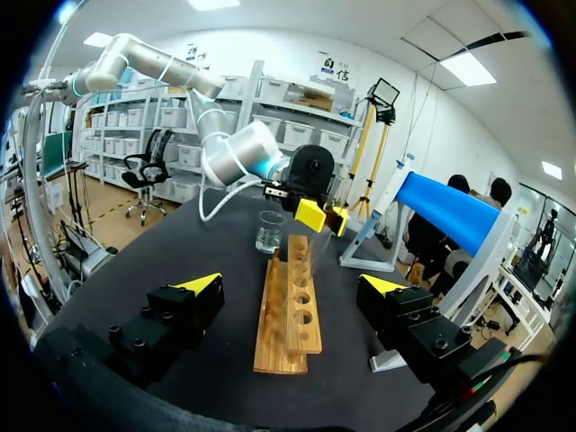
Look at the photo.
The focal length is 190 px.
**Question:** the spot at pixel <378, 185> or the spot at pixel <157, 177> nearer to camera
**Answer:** the spot at pixel <157, 177>

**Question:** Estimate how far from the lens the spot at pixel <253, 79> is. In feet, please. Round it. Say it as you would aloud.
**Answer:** five feet

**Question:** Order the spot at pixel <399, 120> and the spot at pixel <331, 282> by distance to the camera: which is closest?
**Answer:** the spot at pixel <331, 282>

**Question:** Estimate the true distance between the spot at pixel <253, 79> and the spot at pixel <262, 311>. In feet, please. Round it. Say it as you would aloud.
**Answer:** six feet

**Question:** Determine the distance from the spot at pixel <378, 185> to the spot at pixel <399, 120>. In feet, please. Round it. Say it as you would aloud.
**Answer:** three feet

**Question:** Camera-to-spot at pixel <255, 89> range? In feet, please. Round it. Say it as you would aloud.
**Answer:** five feet

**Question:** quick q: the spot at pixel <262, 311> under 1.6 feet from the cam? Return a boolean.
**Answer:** true

